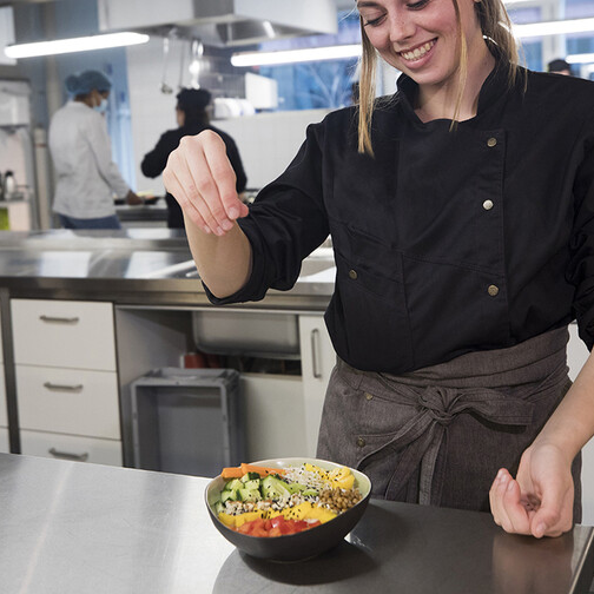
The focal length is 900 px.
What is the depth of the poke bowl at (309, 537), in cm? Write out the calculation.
Opposite edges: (204, 499), (370, 499)
Actual size ≈ 18.5 cm
Apparent size = 370 − 204 = 166 px
Distance = focal length × actual size / apparent size = 900 × 18.5 / 166 = 100.3 cm
